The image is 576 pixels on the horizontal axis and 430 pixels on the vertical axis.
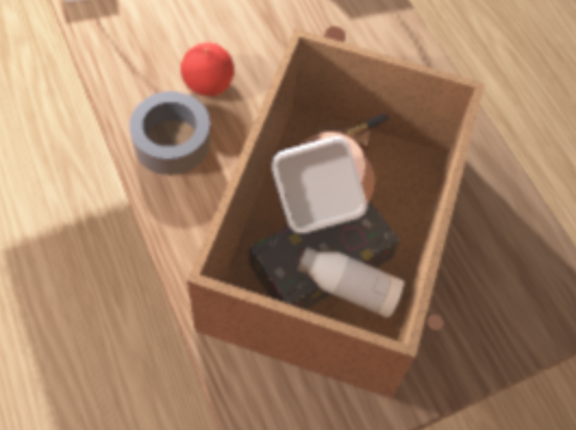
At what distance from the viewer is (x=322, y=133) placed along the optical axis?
42.30 inches

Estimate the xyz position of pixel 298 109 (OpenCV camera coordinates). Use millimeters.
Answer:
(16, -158, 1237)

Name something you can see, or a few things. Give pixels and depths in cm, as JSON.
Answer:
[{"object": "bottle", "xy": [353, 281], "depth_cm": 101.0}, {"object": "box", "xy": [342, 239], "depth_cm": 108.0}, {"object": "tray", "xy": [320, 185], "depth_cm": 102.4}]

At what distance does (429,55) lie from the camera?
129.8 cm

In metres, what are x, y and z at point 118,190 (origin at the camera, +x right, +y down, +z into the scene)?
(-0.424, -0.065, 2.091)

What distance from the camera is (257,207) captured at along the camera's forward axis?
116.1cm

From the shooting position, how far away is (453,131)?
116.4 centimetres

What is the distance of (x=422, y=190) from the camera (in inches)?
46.67

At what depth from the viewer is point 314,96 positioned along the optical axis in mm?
1199

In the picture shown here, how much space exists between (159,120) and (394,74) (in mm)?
353

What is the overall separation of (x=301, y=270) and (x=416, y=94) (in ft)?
0.96

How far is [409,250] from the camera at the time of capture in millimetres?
1142

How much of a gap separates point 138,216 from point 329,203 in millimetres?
285

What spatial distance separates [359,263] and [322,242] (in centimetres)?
7.2

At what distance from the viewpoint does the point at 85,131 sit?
7.097ft
